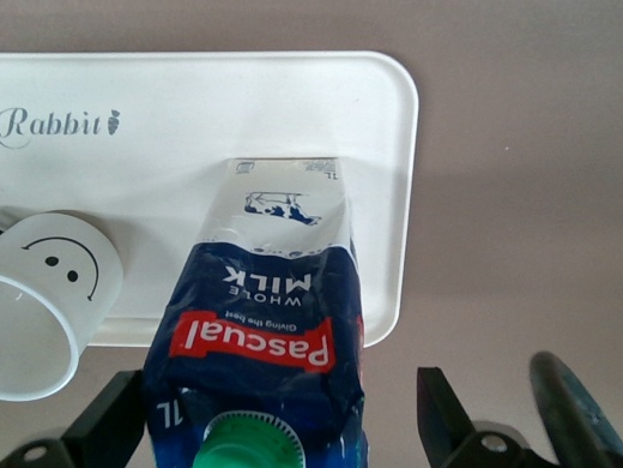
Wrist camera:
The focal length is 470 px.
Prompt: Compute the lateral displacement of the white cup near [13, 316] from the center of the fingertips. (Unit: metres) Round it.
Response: Approximately 0.19 metres to the left.

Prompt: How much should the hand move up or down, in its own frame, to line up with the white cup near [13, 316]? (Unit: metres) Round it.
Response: Go 0.03 metres down.

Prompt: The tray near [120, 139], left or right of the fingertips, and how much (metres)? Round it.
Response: I'd say 0.11 metres to the left.

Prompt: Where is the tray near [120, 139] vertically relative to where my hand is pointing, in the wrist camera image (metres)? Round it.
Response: A correction of 0.09 metres up.

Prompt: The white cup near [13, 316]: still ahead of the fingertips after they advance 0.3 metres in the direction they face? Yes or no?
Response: no

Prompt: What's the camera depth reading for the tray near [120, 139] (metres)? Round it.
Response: Approximately 0.30 metres.

